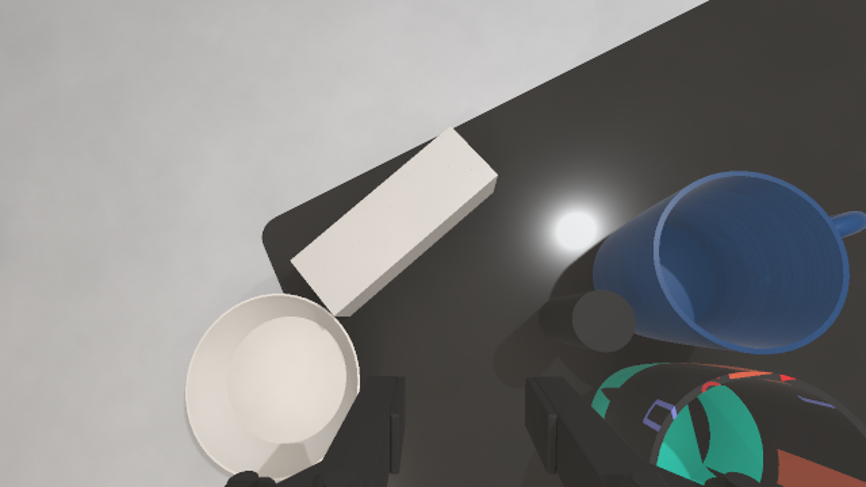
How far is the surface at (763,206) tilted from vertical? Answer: Approx. 0 degrees
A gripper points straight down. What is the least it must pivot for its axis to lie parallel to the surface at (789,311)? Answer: Approx. 0 degrees
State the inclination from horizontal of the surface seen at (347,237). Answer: Approx. 0 degrees
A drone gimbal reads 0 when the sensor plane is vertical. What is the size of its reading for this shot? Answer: Approx. 79 degrees
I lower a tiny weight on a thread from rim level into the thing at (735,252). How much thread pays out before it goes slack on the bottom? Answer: Approx. 8.4 cm
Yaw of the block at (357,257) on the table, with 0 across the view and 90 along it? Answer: Approx. 41 degrees
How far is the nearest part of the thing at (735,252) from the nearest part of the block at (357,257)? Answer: Approx. 7.8 cm
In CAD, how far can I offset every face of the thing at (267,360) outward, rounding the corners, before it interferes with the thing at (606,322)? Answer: Approx. 11.3 cm
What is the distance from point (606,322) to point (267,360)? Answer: Approx. 20.6 cm
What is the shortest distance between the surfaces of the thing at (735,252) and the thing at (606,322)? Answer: Approx. 1.2 cm
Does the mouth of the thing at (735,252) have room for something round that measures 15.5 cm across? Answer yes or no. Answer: No
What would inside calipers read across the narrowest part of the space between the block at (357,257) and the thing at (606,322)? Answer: Approx. 7.8 cm
